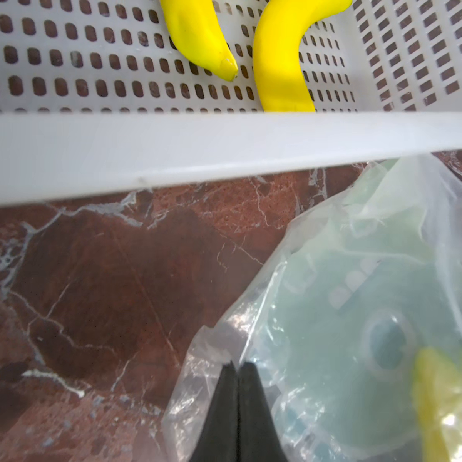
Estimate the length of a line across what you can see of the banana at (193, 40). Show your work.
Physical size ≈ 2.8 cm
Edges: (177, 47), (221, 30)
Apparent size = sqrt((221 - 177)^2 + (47 - 30)^2) = 47 px
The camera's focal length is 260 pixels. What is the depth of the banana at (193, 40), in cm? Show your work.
Distance = focal length * physical size / apparent size = 260 * 2.8 / 47 = 15.5 cm
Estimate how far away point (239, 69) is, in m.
0.18
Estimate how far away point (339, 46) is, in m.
0.24
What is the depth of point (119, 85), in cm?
14.7
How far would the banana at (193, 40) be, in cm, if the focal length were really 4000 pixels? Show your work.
Distance = focal length * physical size / apparent size = 4000 * 2.8 / 47 = 238.3 cm
